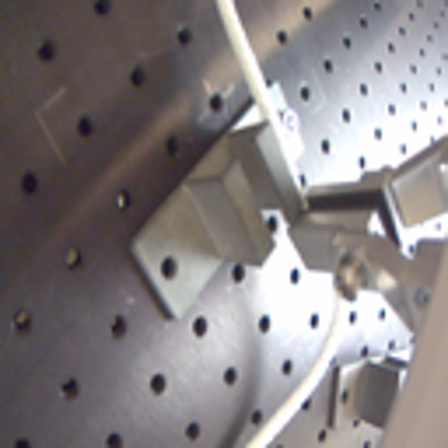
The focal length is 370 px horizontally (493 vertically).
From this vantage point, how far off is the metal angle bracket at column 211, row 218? ~13.9 cm
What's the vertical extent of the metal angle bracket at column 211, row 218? ~2.8 cm
